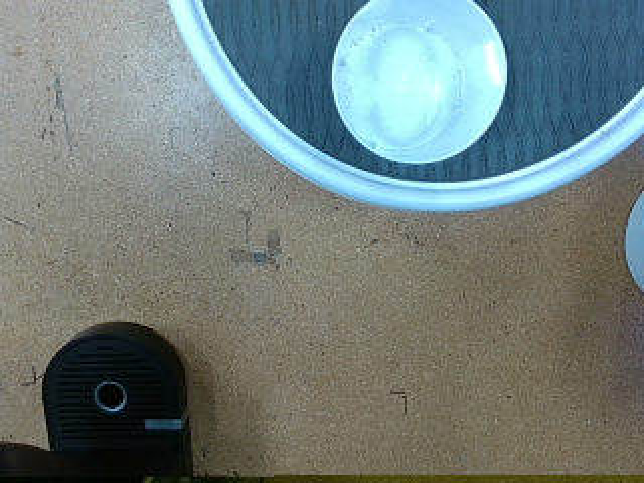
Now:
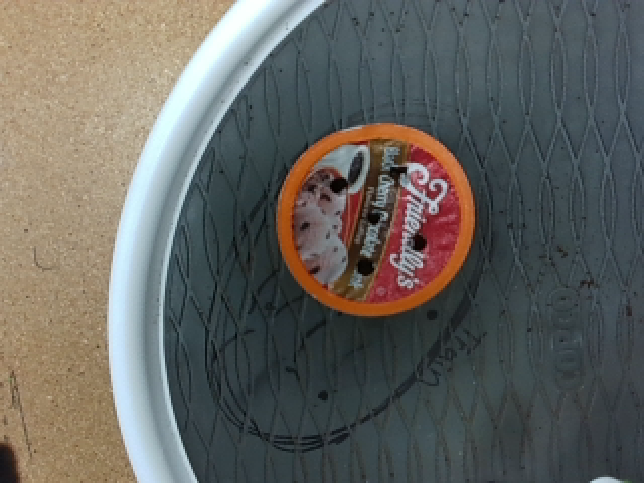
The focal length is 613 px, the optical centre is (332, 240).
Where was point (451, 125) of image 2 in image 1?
out of view
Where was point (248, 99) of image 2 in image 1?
out of view
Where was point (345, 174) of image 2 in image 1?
out of view
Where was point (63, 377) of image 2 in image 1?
[98, 82]
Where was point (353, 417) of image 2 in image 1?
out of view
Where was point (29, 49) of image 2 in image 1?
out of view
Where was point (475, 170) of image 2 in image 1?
out of view
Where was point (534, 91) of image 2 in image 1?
out of view
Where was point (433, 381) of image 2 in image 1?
out of view
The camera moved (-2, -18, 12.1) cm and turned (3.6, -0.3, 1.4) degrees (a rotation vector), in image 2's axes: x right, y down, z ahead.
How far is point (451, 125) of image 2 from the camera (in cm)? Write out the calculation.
Match in image 1: out of view, so can't triangulate
Estimated depth ≈ 19.7 cm
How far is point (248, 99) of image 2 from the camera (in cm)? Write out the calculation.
Match in image 1: out of view, so can't triangulate
Estimated depth ≈ 19.3 cm
